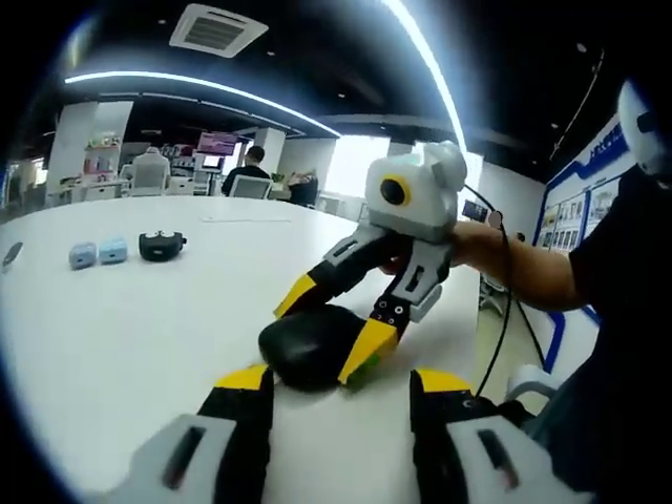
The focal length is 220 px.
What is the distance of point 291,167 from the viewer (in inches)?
239.66

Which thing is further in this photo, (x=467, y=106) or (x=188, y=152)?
(x=188, y=152)

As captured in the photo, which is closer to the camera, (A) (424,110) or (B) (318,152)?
(A) (424,110)

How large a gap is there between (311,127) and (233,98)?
233.7 cm

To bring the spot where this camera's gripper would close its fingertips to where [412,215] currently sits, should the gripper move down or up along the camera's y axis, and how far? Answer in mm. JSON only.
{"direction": "up", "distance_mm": 89}

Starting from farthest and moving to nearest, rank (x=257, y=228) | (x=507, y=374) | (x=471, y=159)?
(x=471, y=159) > (x=507, y=374) > (x=257, y=228)

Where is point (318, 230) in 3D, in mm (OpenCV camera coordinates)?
(-64, -100, 633)

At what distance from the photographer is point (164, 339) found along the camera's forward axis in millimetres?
119

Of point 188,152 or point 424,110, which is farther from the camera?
point 188,152

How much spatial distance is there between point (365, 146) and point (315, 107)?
1.701 m

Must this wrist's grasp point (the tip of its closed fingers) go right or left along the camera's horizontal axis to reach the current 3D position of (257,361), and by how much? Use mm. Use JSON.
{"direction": "left", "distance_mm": 55}

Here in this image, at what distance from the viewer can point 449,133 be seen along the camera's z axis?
3685mm

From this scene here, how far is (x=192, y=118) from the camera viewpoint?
4010mm

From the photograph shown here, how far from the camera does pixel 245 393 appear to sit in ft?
0.219

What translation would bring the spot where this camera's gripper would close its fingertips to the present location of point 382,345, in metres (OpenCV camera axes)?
(0.029, 0.000, 0.007)

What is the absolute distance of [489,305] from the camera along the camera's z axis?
2.586 m

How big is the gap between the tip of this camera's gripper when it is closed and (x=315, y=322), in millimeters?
29

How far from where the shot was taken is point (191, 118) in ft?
13.090

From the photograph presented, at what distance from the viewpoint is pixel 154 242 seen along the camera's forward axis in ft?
0.700

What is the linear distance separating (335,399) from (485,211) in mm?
4511

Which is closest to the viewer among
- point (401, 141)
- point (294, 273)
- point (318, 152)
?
point (294, 273)

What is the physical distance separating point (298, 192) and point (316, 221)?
3026 millimetres

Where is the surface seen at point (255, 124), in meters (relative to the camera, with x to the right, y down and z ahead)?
(-2.444, -4.039, 5.093)

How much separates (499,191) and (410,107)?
2409mm

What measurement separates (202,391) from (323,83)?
13.425 feet

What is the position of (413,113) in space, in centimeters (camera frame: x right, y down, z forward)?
(134.1, -280.1, 325.2)

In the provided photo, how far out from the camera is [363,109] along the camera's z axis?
3584 mm
